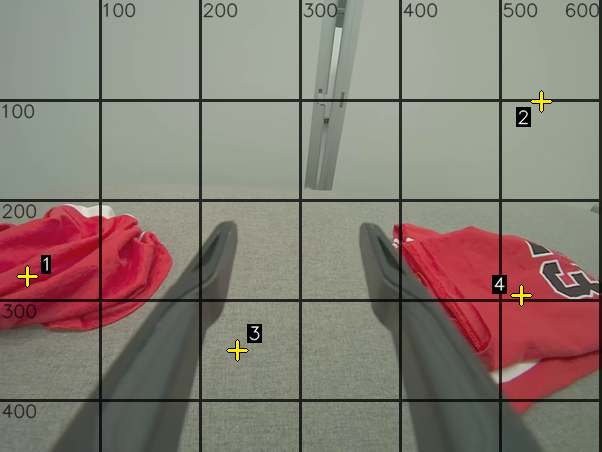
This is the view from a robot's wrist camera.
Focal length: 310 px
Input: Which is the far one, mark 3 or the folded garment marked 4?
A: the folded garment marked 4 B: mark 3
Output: A
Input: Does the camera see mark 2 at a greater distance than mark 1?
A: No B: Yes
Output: B
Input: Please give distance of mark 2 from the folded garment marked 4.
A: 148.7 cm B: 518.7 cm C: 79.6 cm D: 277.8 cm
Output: C
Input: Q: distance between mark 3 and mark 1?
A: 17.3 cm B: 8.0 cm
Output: A
